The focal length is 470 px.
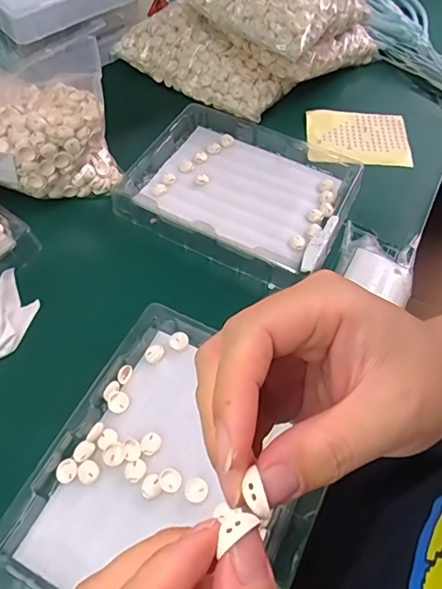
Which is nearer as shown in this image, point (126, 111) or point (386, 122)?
point (386, 122)

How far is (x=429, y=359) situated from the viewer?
0.174 m

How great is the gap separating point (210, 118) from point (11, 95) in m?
0.220

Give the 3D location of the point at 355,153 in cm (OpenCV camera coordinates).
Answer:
(16.2, -17.0, 55.3)

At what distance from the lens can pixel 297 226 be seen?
0.476m

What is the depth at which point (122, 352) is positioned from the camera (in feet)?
1.276

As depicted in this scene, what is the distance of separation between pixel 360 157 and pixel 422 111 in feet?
0.498

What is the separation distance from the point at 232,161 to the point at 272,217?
92mm

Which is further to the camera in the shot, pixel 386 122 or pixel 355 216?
pixel 386 122

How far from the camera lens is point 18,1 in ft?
1.848

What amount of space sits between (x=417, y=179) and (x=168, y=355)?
1.158 feet

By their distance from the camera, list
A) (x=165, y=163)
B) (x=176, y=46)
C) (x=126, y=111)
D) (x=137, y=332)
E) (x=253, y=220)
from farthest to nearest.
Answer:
(x=126, y=111) > (x=176, y=46) > (x=165, y=163) > (x=253, y=220) > (x=137, y=332)

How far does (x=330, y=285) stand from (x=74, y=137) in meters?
0.377

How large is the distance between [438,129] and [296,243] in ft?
0.927

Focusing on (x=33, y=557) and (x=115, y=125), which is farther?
(x=115, y=125)

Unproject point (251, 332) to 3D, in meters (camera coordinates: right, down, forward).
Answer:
(0.010, 0.012, 0.152)

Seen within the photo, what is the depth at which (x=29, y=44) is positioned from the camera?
55.8 centimetres

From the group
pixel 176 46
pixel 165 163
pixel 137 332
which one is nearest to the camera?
pixel 137 332

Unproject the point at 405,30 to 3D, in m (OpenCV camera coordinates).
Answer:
(0.259, -0.371, 0.630)

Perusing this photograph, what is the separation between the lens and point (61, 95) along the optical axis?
0.489m

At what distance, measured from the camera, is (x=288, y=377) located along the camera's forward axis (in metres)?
0.195

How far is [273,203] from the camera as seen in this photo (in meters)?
0.495

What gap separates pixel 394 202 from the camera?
1.671 feet
